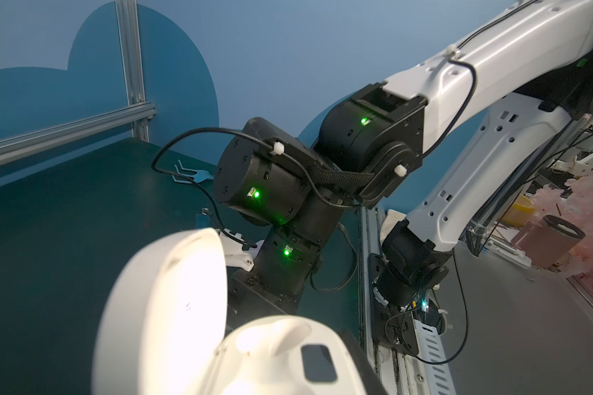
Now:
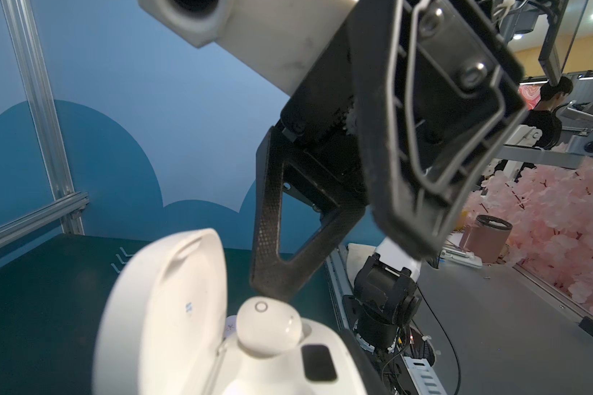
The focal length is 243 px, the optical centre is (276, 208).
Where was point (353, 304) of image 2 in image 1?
[377, 263]
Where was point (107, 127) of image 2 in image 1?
[180, 41]
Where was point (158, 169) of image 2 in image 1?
[219, 93]
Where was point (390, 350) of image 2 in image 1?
[402, 309]
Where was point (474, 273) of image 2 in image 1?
[518, 271]
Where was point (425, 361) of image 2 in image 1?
[433, 329]
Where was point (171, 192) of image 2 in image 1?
[228, 116]
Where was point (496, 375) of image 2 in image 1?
[505, 363]
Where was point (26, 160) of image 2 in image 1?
[110, 61]
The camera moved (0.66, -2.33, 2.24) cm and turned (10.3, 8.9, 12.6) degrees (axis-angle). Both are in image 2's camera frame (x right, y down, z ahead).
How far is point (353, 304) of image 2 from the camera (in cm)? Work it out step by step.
Match in image 1: (377, 263)
Lens distortion: small, but non-square pixels can throw off triangulation
Depth by eye: about 50.0 cm
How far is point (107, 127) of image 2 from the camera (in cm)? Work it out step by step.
Match in image 1: (180, 41)
Lens distortion: small, but non-square pixels can throw off triangulation
Depth by eye: about 60.2 cm
